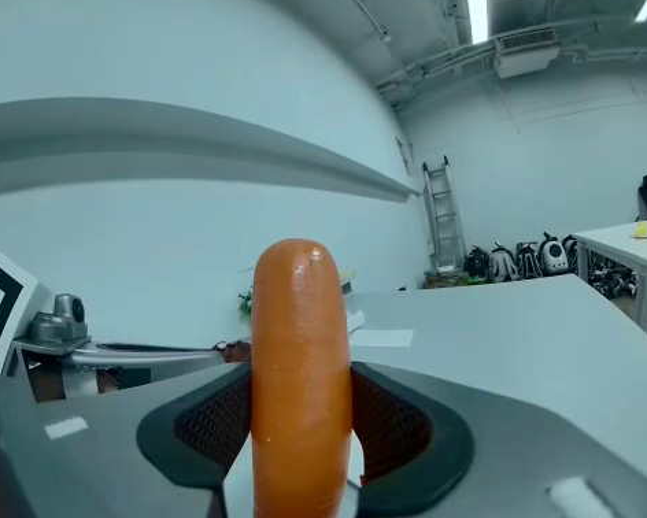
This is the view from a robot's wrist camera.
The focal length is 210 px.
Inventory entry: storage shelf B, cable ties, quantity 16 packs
Q1. Quick one: depth of the point at (422,174)? Measure in millimetres.
A1. 2892

Q2. Figure out whether the point at (122,303) or the sausage at (300,411) is nearer the camera.
A2. sausage at (300,411)

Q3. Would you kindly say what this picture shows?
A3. The picture shows a close-up of an orange, sausage-like object held between two dark gripper fingers in a pale-walled room.

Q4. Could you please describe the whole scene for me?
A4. A gripper with dark, textured fingers holds an orange, sausage-shaped object upright in front of the camera. Behind it are a pale tabletop and a plain wall with a long ledge. Further back, a ladder leans against the wall near a row of backpack-like items on the floor.

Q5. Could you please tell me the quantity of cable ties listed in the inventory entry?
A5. The entry lists 16 packs of cable ties.

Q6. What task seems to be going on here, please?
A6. Gripping a sausage-shaped object

